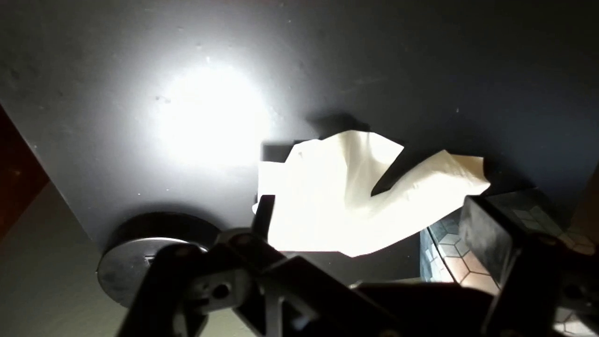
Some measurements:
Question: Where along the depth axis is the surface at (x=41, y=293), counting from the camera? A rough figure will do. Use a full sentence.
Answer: The range from the camera to the surface at (x=41, y=293) is 24 inches.

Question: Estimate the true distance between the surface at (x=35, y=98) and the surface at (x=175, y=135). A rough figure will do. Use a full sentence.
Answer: distance from the surface at (x=35, y=98) to the surface at (x=175, y=135) is roughly 4 inches

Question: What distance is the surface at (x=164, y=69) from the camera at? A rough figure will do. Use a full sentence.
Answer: Looking through the camera, the surface at (x=164, y=69) is about 9 inches away.

